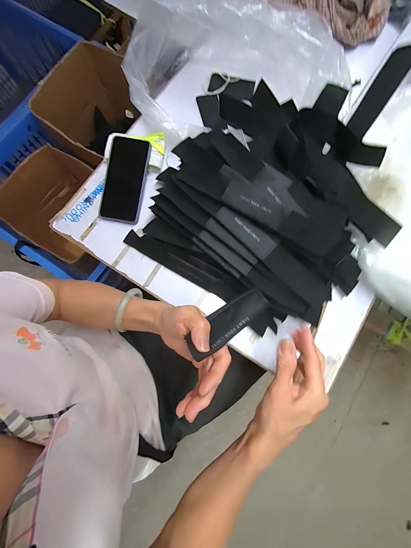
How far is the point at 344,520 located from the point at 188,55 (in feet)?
6.26

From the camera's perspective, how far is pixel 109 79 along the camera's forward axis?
90.2 cm

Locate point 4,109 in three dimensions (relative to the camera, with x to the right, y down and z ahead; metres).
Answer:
(-1.179, -0.964, 1.252)

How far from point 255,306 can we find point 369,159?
355mm

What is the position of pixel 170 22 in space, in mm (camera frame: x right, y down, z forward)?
(-65, -459, 393)

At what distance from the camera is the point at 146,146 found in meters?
0.42

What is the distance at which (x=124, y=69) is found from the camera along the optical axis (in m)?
0.40

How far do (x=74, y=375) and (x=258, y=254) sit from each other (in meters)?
0.29

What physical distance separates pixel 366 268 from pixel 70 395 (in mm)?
480

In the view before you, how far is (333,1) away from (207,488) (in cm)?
94.9

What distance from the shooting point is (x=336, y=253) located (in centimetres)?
31.1

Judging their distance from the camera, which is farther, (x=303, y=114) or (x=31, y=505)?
(x=303, y=114)

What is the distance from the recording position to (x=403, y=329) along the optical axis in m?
1.06

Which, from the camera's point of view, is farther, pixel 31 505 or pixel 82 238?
pixel 82 238

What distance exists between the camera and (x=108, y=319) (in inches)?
12.87

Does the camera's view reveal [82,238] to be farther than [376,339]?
No

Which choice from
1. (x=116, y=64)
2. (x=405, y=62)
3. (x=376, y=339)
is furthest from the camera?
(x=376, y=339)

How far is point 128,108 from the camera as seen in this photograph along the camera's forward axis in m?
1.03

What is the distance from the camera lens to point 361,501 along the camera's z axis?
3.517ft

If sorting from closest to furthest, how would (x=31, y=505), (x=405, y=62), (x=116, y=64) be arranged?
(x=31, y=505) → (x=405, y=62) → (x=116, y=64)

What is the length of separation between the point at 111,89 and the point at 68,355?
3.866 ft

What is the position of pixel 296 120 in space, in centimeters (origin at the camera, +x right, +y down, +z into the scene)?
(16.5, -27.9, 39.2)

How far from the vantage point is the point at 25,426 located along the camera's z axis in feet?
0.54
